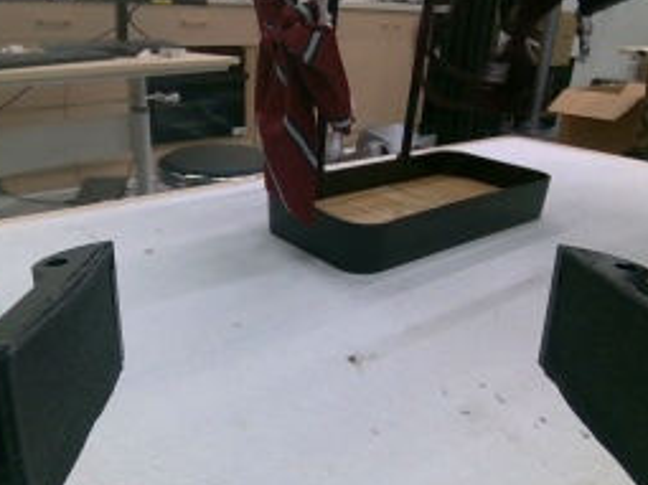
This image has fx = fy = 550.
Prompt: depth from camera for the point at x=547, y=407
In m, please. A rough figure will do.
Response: The camera is 0.21m from the point at x=547, y=407.

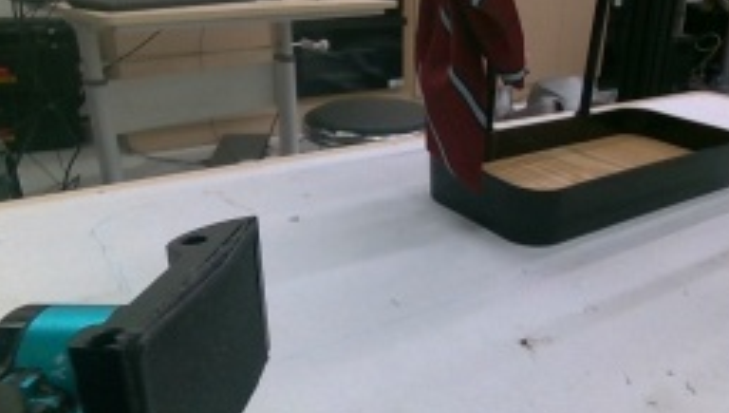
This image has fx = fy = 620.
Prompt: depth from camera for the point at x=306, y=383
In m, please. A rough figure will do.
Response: The camera is 0.21m from the point at x=306, y=383.

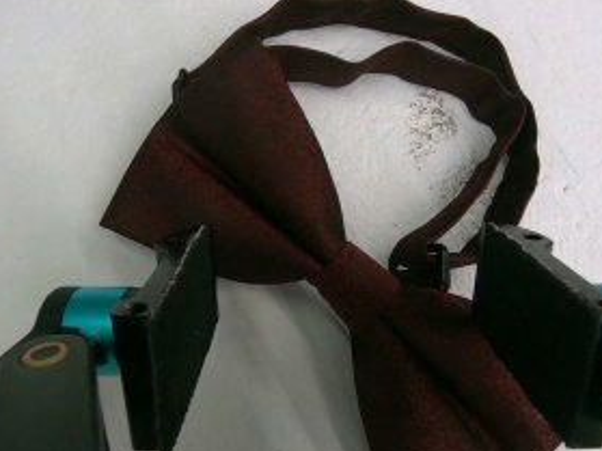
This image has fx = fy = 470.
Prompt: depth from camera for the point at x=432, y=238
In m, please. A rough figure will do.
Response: The camera is 0.13m from the point at x=432, y=238.

